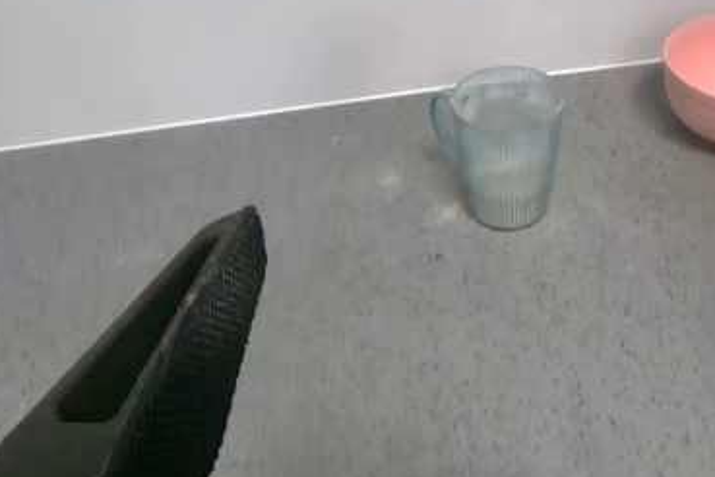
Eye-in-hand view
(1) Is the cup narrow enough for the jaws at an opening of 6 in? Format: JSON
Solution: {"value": true}
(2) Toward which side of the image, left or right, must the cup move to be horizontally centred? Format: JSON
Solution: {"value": "left"}
